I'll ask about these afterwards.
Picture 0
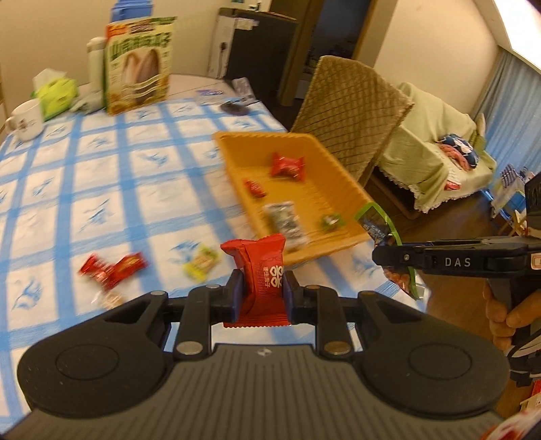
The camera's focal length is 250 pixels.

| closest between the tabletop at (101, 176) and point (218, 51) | The tabletop at (101, 176) |
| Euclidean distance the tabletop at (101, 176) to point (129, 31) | 354 mm |
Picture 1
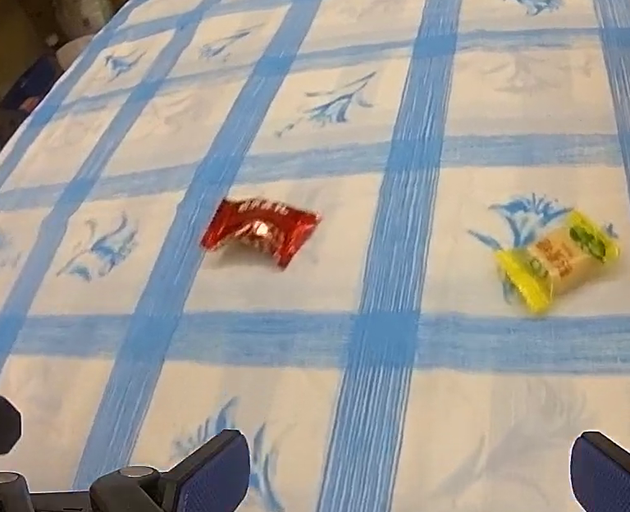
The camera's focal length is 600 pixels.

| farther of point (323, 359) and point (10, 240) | Point (10, 240) |
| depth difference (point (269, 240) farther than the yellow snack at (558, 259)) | 60 mm |
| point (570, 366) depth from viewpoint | 214 mm |
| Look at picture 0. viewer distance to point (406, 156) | 1700 mm |
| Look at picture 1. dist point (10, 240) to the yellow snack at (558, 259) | 358 mm |
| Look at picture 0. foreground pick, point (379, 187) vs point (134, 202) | Point (134, 202) |
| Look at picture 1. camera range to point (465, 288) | 252 mm |
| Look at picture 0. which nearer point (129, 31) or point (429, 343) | Point (429, 343) |
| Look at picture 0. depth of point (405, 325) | 64 mm |
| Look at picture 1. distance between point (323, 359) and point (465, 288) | 66 mm |
